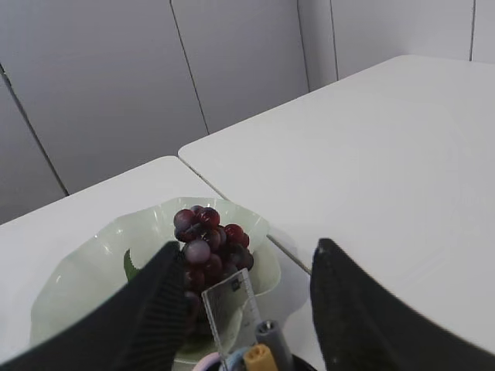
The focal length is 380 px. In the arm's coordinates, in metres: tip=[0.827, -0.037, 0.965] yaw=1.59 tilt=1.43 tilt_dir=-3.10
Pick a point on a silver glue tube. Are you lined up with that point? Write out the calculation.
Silver glue tube: pixel (268, 334)
Going straight down, the gripper lands: below the picture
Error right in the picture ≈ -0.001 m
Error up in the picture ≈ 0.019 m
Picture right, in the arm's axes = (cos(yaw), sin(yaw)) = (cos(1.59), sin(1.59)) = (-0.019, 1.000)
Picture up, in the arm's axes = (-sin(yaw), cos(yaw)) = (-1.000, -0.019)
Move = error right × picture right + error up × picture up = -0.001 × (-0.019, 1.000) + 0.019 × (-1.000, -0.019) = (-0.019, -0.001) m
Goal = tip + move = (0.827, -0.037) + (-0.019, -0.001) = (0.808, -0.038) m
Distance to move = √((-0.019)² + (-0.001)²) = 0.019 m
Lined up (within 0.02 m)? 0.019 < 0.02, so yes
